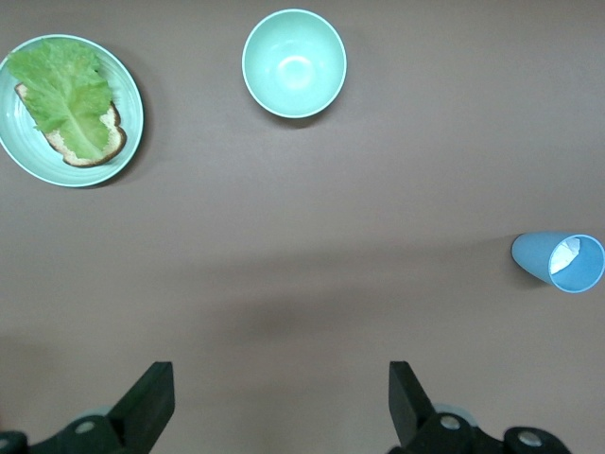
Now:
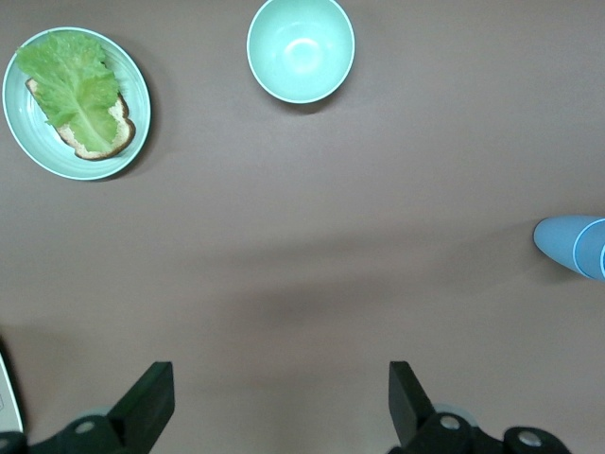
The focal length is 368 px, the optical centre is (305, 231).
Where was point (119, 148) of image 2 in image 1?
[109, 156]
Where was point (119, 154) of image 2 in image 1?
[109, 162]
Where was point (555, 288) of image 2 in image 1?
[531, 301]
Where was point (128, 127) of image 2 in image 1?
[119, 135]
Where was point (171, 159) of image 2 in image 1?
[162, 168]
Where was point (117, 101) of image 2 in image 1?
[109, 109]
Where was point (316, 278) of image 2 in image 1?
[303, 289]
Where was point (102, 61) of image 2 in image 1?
[96, 69]
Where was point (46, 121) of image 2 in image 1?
[35, 127]
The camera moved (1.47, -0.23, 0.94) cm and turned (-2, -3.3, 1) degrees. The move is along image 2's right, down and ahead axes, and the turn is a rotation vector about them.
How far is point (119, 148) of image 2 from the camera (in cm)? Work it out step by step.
Same point in image 1: (109, 156)
Lens distortion: small
Corrected for the turn = (109, 156) rotated by (2, 3.3, -1) degrees = (133, 148)
Shift in x = 133 - 119 = 14 px
Pixels from centre = 133 - 305 = -172 px
Depth = (focal length * move right - pixels from centre * move ahead) / shift = (368 * 1.47 - (-172) * 0.94) / 14 = (540.96 - (-161.68)) / 14 = 702.64 / 14 = 50.2 cm
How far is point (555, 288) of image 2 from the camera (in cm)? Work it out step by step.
Same point in image 1: (531, 301)
Lens distortion: small
Corrected for the turn = (531, 301) rotated by (2, 3.3, -1) degrees = (561, 286)
Shift in x = 561 - 555 = 6 px, too small to triangulate
Depth by eye ≈ 56.2 cm
